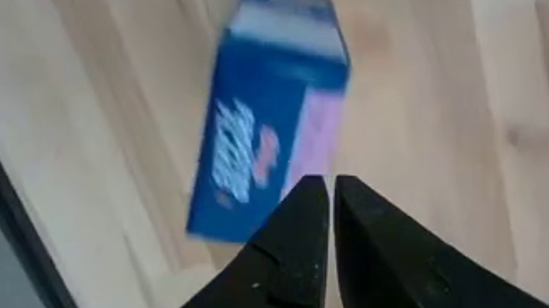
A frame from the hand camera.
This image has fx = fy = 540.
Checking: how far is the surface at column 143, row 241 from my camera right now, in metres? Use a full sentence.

The estimated depth of the surface at column 143, row 241 from the camera is 0.341 metres.

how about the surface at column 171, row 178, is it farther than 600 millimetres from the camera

No

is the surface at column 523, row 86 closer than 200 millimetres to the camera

No

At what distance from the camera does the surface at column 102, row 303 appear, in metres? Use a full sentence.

Measured from the camera, the surface at column 102, row 303 is 0.364 metres away.

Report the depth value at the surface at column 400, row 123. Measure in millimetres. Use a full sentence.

From where the picture was taken, the surface at column 400, row 123 is about 296 millimetres away.

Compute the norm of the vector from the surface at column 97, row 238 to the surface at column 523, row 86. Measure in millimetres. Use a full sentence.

Going straight from the surface at column 97, row 238 to the surface at column 523, row 86 covers 263 millimetres.

